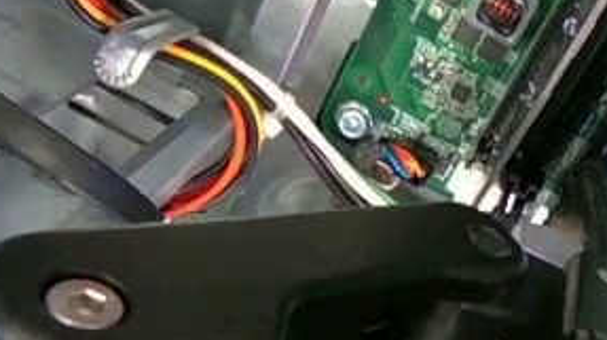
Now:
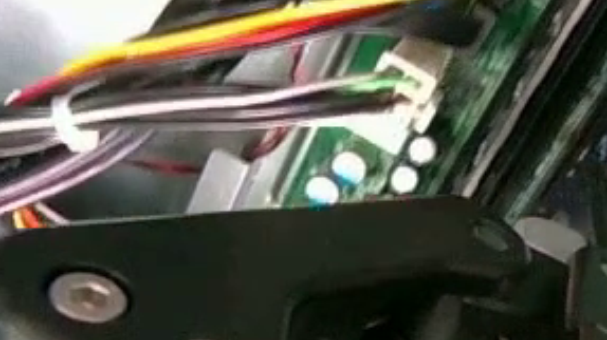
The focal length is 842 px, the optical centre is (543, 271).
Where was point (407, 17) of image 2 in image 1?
out of view
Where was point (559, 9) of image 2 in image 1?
out of view
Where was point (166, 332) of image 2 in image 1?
on the gripper
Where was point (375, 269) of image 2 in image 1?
on the gripper
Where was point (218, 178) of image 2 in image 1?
out of view
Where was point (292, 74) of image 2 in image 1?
out of view
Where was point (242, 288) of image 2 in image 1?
on the gripper
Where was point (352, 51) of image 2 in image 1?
out of view
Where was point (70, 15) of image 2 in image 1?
out of view
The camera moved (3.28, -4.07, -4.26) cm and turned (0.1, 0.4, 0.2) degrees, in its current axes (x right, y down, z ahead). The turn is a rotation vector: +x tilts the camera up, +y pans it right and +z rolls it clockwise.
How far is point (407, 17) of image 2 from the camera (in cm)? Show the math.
Same point in image 1: out of view, so can't triangulate
Depth ~ 14.3 cm
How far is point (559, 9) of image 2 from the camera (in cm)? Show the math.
Same point in image 1: out of view, so can't triangulate
Depth ~ 17.2 cm
